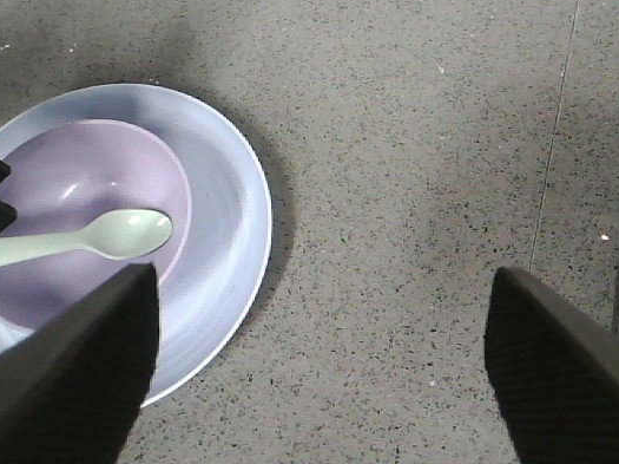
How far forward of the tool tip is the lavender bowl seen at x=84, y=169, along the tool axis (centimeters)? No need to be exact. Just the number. 28
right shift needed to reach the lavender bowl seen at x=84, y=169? No.
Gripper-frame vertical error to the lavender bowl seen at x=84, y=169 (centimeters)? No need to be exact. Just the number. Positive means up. -8
